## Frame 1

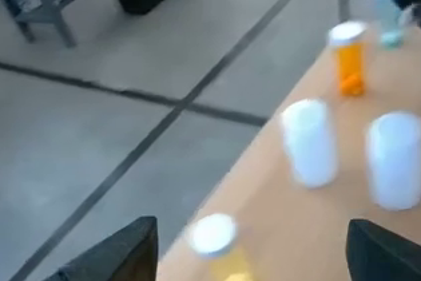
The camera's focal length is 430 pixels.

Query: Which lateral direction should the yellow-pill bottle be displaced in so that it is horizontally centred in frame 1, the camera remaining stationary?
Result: Left.
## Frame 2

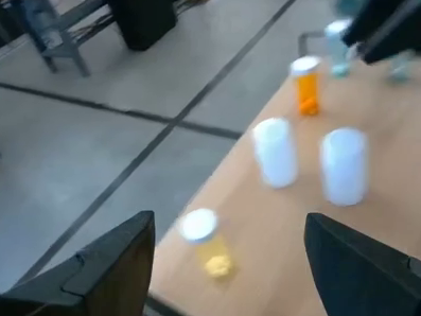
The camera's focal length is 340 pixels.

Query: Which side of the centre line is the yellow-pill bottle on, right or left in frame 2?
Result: Right.
